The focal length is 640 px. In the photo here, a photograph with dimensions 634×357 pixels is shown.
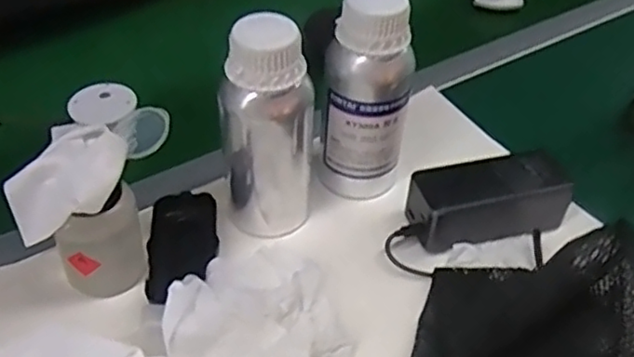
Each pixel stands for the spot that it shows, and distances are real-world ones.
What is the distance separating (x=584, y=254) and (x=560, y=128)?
0.296 meters

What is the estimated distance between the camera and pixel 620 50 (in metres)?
0.788

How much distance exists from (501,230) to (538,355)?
13.7cm

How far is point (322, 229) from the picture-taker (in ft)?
1.797

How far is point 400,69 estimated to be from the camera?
50.2 cm

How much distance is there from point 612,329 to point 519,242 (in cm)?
13.5

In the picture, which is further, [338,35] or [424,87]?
[424,87]

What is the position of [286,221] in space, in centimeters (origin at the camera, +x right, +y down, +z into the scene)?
(-2.6, 3.6, 53.7)

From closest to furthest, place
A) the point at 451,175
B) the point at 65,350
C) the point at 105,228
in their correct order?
the point at 65,350, the point at 105,228, the point at 451,175

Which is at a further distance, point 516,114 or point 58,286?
point 516,114

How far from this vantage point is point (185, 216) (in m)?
0.532

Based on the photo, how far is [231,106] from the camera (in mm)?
470

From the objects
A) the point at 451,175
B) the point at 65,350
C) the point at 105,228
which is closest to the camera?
the point at 65,350

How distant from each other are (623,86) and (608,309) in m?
0.419

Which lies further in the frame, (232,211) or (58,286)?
(232,211)

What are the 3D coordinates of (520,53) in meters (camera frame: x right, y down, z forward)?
(0.238, -0.146, 0.753)

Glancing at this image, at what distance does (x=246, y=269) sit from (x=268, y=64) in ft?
0.532

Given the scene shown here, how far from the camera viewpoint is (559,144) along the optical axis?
69.9 cm

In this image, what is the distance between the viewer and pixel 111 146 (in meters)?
0.422

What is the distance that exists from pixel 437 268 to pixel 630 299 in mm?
140

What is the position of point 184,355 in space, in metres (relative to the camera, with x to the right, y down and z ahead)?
(-0.089, 0.119, 0.425)

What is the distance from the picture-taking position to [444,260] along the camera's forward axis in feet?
1.719

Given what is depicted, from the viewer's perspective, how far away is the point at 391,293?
1.639 ft
